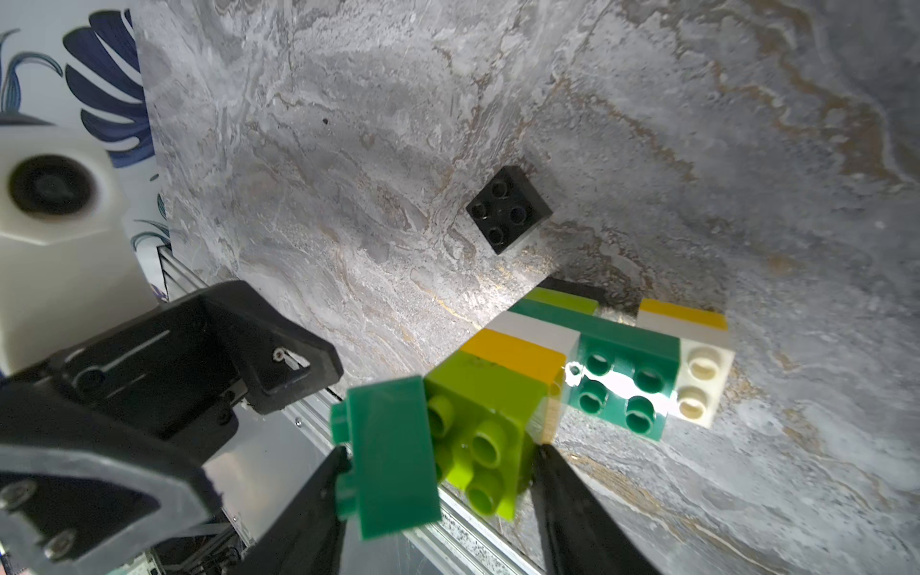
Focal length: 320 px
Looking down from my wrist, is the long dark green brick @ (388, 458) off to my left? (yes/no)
Yes
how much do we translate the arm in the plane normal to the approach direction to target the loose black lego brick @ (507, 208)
Shift 3.1 centimetres right and 4.4 centimetres up.
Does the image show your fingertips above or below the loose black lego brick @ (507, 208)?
In the image, the fingertips are below the loose black lego brick @ (507, 208).
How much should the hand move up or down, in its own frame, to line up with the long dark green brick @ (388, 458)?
The long dark green brick @ (388, 458) is 1.8 centimetres up.
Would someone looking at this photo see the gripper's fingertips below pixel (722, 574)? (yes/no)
No.
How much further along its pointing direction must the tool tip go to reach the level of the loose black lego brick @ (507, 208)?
10.4 centimetres along the approach axis.
